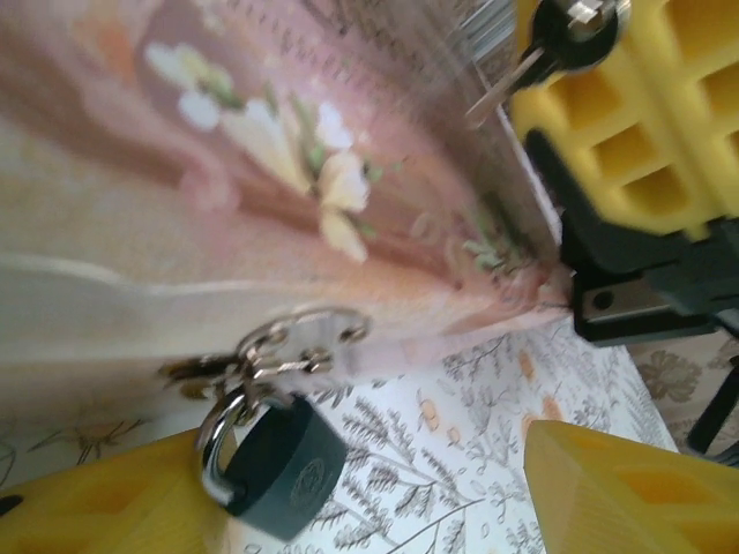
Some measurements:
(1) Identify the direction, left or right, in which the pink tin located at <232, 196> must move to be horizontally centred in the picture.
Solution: right
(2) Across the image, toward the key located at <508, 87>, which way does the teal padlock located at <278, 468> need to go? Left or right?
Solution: right
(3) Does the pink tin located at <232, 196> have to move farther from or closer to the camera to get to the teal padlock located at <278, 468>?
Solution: farther
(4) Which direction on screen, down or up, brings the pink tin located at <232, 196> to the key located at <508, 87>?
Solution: up
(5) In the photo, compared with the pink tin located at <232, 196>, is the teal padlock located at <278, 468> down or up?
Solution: down
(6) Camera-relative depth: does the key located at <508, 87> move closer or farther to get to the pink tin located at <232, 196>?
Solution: closer
